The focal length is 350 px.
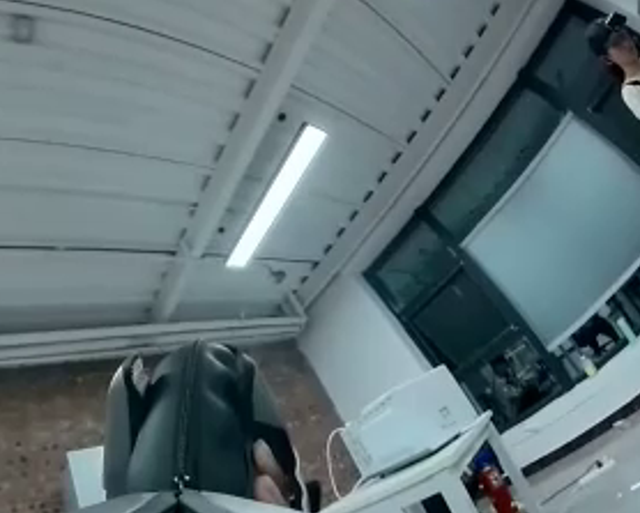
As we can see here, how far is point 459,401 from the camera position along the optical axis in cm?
132.6

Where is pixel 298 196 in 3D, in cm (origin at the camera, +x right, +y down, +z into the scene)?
(-18.1, -53.2, 319.8)

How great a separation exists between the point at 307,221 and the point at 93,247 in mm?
2022

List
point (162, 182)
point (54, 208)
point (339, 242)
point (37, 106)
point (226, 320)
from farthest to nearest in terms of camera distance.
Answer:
point (339, 242)
point (226, 320)
point (162, 182)
point (54, 208)
point (37, 106)

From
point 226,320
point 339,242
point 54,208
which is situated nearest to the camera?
point 54,208

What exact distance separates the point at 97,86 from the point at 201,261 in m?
1.72

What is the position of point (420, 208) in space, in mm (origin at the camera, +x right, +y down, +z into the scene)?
(1075, -519, 3984)

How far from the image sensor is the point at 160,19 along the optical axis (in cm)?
161.3

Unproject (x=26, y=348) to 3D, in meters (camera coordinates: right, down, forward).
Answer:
(-2.218, 0.670, 1.964)

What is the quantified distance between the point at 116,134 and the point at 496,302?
11.227 ft

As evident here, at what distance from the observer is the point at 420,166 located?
349.1 cm

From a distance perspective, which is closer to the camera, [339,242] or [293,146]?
[293,146]

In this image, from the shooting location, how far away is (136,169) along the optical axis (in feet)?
6.82

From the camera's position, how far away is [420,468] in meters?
1.01

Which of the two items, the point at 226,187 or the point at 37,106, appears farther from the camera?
the point at 226,187

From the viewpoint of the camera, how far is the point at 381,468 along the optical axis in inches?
49.50

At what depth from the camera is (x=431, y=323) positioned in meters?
3.77

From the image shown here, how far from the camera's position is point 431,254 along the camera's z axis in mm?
3860

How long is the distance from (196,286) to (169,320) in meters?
0.47

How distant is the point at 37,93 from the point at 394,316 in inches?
145.78

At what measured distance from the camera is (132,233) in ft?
7.78

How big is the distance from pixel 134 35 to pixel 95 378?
2627 mm
